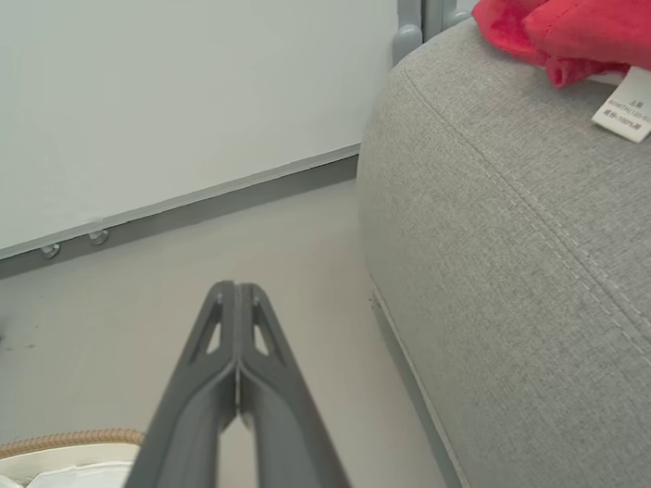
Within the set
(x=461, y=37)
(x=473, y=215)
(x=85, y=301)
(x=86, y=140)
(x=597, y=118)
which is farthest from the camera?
(x=85, y=301)

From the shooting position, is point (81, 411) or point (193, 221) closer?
point (81, 411)

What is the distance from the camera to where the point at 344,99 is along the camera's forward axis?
2.272 feet

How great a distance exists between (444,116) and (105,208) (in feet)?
1.882

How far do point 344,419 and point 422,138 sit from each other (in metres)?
0.328

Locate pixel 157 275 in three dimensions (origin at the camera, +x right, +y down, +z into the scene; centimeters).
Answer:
(-27.4, 5.2, 71.5)

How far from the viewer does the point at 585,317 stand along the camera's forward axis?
22.3cm

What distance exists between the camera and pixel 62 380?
589 mm

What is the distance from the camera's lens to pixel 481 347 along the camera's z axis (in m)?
0.274

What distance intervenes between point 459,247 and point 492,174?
1.75 inches

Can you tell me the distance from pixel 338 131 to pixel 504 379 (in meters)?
0.532

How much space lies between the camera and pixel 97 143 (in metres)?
0.622

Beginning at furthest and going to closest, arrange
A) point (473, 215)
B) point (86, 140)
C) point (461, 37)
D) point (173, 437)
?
point (86, 140), point (461, 37), point (473, 215), point (173, 437)

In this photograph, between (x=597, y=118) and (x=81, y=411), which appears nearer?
(x=597, y=118)

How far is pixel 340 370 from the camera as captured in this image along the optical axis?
56.3 centimetres

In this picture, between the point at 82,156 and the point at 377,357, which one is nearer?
the point at 377,357

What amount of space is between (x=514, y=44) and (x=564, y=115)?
2.62 inches

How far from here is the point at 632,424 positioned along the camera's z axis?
7.85 inches

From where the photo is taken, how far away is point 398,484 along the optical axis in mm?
469

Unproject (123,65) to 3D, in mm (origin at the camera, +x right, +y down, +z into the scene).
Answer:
(-262, -238, 563)

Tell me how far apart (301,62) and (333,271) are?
0.967 ft

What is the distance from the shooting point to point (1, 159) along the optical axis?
0.591 metres

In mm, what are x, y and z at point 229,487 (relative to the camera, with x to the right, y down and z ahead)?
(-101, 262, 469)
